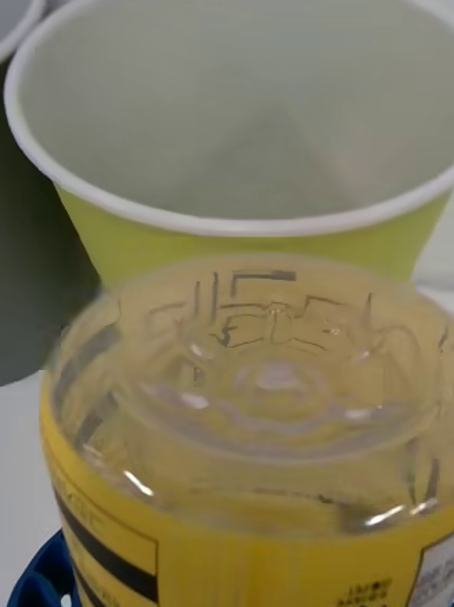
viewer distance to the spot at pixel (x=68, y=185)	19 centimeters.
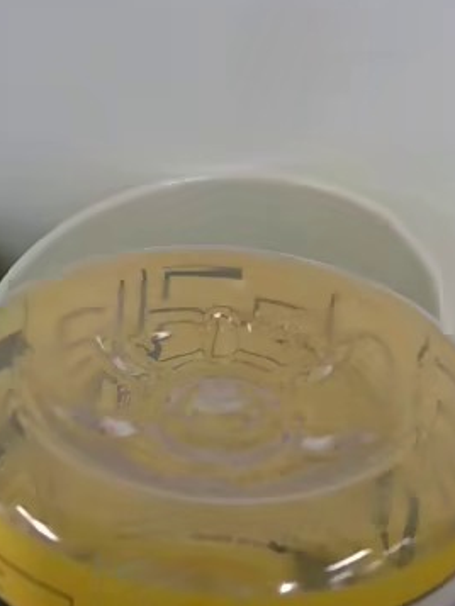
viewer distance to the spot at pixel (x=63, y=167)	37 centimeters.
